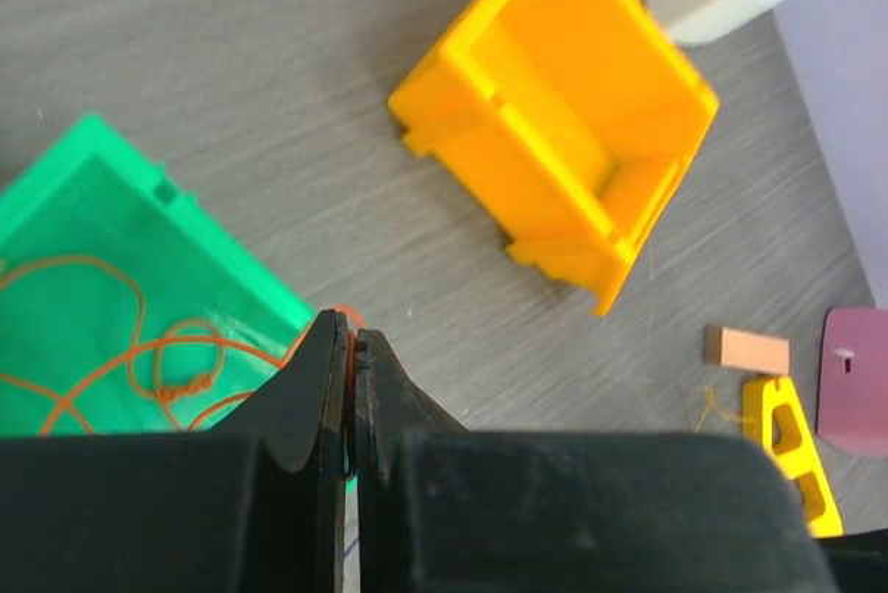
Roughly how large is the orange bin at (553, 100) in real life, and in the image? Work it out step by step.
Actual span ≈ 13.0 cm
Edge pixels: (490, 211), (657, 27)
Apparent span = √((657 − 490)² + (211 − 27)²) = 248 px
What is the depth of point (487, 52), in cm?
37.9
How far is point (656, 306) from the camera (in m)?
0.42
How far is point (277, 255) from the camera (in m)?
0.31
